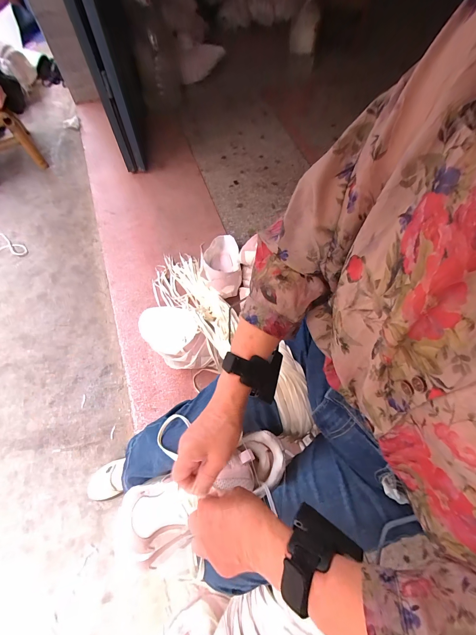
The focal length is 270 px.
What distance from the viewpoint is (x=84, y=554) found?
0.70 meters

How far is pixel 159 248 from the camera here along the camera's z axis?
1115mm

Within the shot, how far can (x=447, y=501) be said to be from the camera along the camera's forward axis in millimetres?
200

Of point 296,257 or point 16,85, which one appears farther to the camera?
point 16,85

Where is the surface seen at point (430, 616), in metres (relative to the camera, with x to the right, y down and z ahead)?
(0.132, 0.205, 0.182)

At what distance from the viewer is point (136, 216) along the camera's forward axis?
1.18 metres

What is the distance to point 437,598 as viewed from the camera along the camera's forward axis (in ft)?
0.63

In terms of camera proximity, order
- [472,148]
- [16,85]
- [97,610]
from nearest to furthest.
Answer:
[472,148] → [97,610] → [16,85]

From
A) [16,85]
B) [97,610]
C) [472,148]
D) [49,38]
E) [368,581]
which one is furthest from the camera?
[49,38]

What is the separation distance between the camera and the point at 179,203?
3.881 feet

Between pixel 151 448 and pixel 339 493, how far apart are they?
1.020 ft

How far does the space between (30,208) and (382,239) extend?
59.42 inches

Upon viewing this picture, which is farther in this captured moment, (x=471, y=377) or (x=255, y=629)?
(x=255, y=629)

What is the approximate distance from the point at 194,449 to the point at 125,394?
0.68 metres

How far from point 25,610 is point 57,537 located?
164mm

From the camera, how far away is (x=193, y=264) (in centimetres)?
105.9

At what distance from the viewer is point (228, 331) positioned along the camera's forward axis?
780 millimetres

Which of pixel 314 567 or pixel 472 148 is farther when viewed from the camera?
pixel 314 567

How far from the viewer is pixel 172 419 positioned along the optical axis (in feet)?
1.40

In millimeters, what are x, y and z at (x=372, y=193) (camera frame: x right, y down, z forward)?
(107, -99, 212)

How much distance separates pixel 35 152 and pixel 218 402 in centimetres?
162.2

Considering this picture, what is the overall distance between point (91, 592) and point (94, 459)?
1.002 ft

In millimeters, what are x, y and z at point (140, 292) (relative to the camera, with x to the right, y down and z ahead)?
(-370, -94, 1008)
